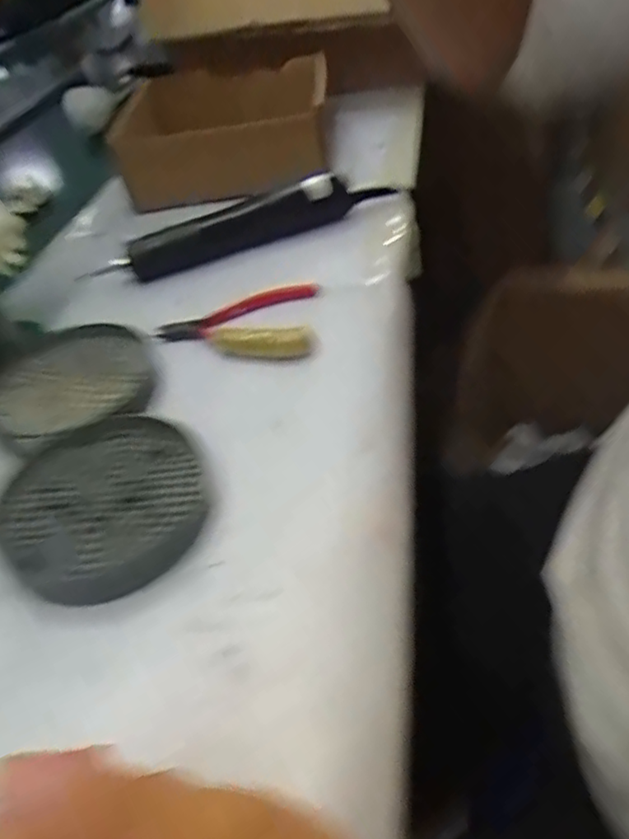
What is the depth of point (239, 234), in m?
0.532
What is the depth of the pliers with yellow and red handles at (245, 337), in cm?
45.8
